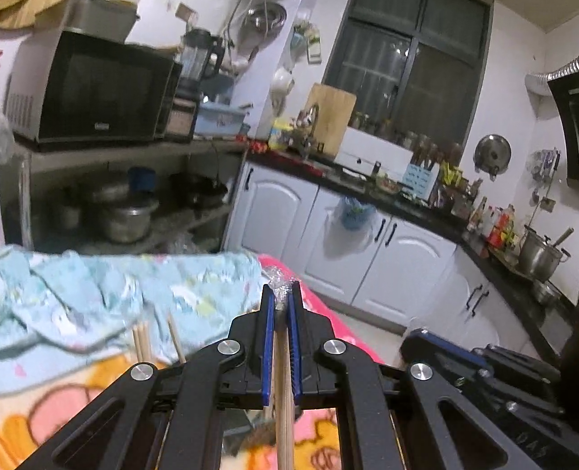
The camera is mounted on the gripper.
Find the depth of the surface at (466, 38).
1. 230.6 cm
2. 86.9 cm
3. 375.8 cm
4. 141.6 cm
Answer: 4.
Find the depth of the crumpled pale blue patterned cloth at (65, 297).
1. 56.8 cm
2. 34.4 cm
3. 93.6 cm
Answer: 2.
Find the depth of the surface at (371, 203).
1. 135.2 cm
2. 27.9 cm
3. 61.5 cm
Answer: 1.
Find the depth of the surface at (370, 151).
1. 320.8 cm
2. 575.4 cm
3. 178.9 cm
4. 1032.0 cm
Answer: 3.
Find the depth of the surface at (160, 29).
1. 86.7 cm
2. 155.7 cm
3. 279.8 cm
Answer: 1.
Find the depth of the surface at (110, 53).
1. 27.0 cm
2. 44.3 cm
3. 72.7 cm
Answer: 2.
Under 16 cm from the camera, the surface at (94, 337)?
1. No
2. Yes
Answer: 1.
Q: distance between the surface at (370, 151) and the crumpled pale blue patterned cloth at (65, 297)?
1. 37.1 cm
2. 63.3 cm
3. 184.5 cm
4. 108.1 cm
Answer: 3.
